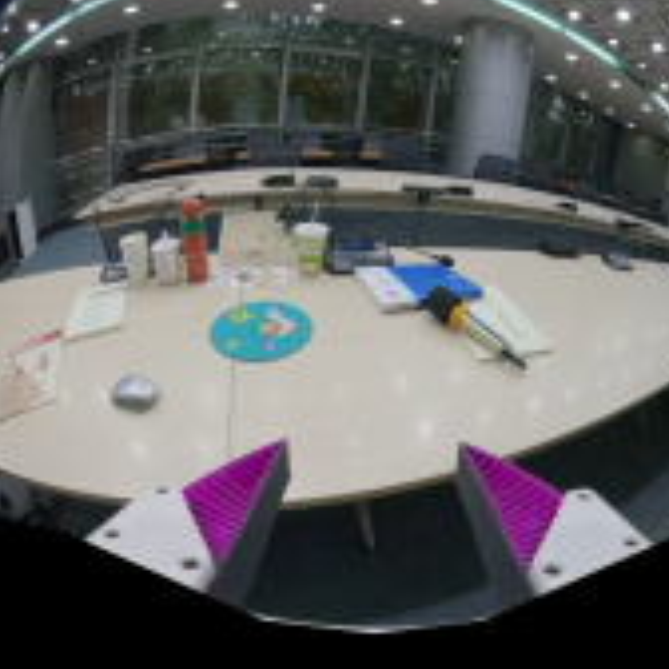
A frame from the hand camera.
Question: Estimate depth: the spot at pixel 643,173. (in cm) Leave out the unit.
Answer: 572.8

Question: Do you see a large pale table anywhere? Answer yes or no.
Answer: yes

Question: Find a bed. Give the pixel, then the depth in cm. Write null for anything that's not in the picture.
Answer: null

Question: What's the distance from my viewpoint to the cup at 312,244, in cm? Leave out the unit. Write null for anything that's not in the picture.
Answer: 87.4

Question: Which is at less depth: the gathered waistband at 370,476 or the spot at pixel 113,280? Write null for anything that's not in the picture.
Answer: null

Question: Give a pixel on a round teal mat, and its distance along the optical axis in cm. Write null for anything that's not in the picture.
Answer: 260,332, 71.5 cm

